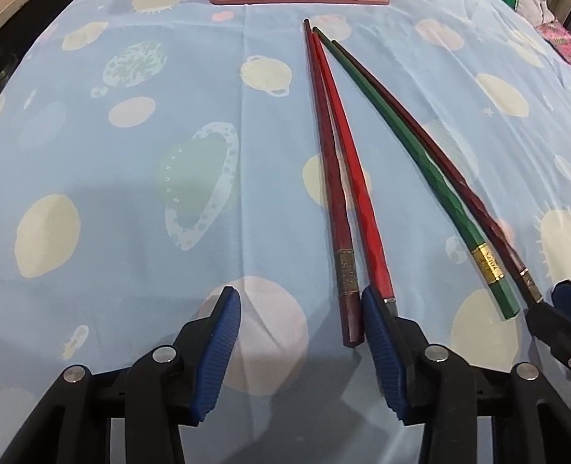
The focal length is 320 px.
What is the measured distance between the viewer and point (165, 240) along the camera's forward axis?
0.136 m

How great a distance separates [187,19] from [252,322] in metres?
0.242

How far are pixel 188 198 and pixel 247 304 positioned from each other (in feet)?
0.189

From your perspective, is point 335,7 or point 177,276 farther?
point 335,7

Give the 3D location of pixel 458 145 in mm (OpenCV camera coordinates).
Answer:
(105, -51, 168)

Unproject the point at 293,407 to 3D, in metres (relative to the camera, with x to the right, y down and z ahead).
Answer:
(0.002, 0.067, 0.108)

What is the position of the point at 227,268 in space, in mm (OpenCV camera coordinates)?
(-24, 15, 132)

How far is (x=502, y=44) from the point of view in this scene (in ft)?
0.780

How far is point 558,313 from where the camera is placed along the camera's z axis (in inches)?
4.08

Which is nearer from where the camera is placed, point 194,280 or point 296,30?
point 194,280

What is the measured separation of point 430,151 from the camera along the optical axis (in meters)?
0.162

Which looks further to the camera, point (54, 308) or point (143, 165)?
point (143, 165)

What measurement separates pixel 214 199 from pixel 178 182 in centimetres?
2.1

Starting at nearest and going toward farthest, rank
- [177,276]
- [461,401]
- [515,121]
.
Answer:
[461,401]
[177,276]
[515,121]

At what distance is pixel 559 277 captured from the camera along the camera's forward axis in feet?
0.439

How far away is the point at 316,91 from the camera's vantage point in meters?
0.180

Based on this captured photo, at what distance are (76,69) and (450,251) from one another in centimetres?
28.4

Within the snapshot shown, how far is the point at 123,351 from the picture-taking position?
0.371 ft

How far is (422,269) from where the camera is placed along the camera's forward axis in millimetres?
134

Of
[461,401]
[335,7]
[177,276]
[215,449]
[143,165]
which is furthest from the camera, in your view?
[335,7]

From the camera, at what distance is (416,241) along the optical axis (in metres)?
0.140

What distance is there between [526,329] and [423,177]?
9.9cm

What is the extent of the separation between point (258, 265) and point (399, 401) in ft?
0.266
